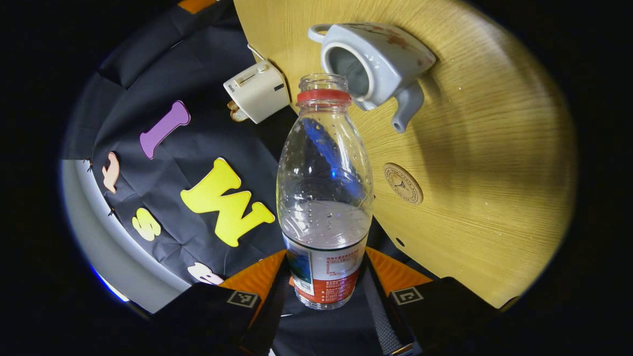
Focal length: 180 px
camera range to the spot at (331, 188): 3.5in
the spot at (253, 129) → the spot at (332, 120) length: 21.0in
the spot at (335, 194) depth from viewpoint: 3.5in
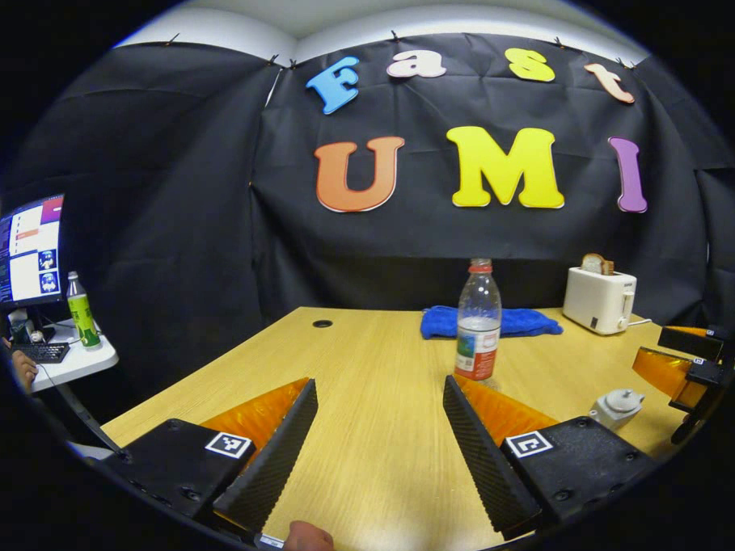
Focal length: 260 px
camera range to the spot at (237, 389): 13.0in
the spot at (302, 132) → the spot at (452, 187) length: 23.0in
the spot at (409, 448) depth from viewpoint: 8.5in
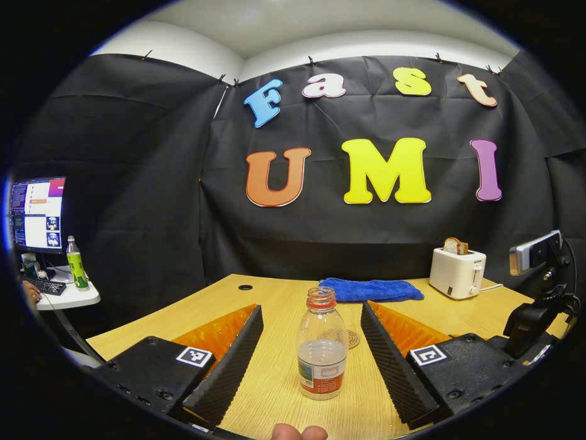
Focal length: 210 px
camera range to the spot at (373, 100): 24.9in
the spot at (373, 100) → the spot at (422, 311) length: 33.6in
the spot at (452, 258) depth from viewpoint: 16.3in
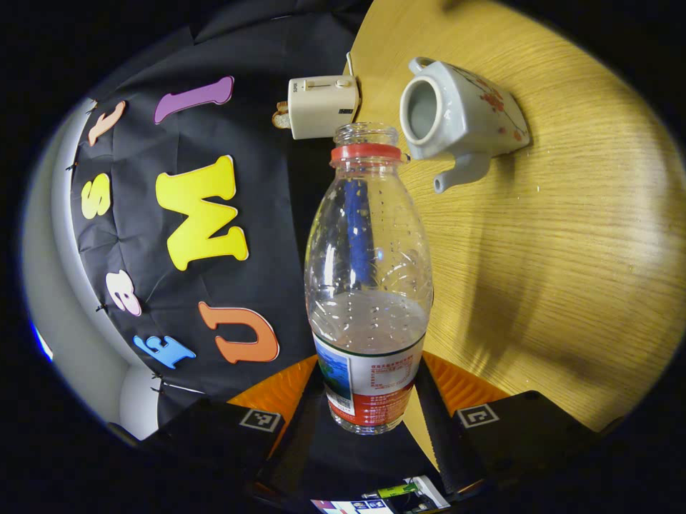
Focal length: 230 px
camera range to the spot at (224, 343): 26.9in
the spot at (373, 339) → the toaster at (323, 106) length: 17.0in
the toaster at (323, 106) depth from viewpoint: 13.1in
